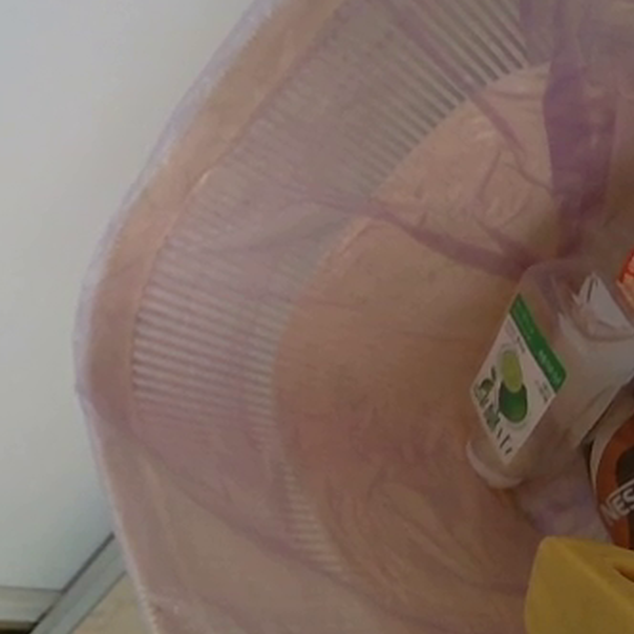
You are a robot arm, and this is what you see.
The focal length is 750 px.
With sorted(objs, key=lambda o: o.x), would the bin at (505, 58) appear after or before a detection at the image's centre column?
after
Sorting detections by x descending, would the bin at (505, 58) come before or after an object sitting exactly at the image centre?
before
